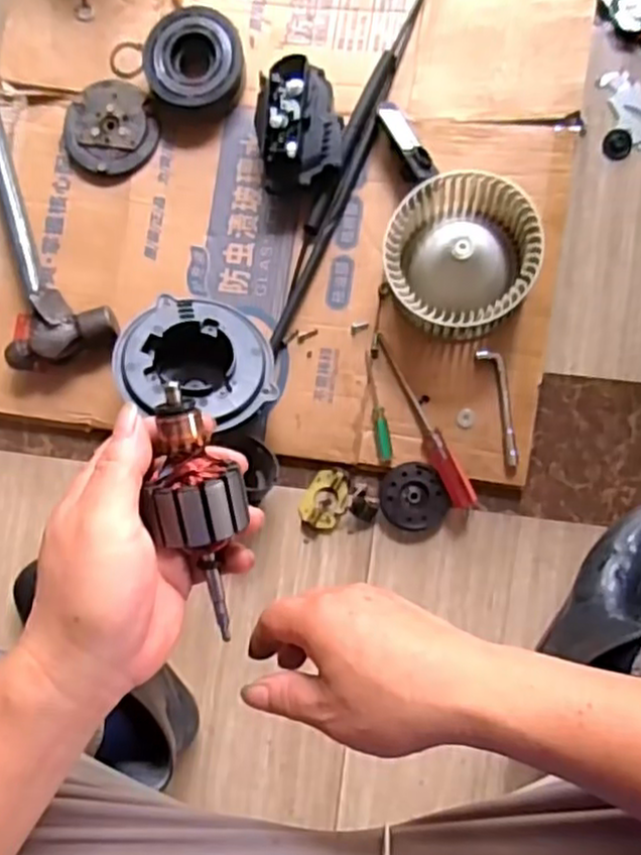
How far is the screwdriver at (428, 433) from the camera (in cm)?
72.5
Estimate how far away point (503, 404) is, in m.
0.711
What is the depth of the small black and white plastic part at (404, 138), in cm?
72.9
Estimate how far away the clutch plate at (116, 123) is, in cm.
78.2
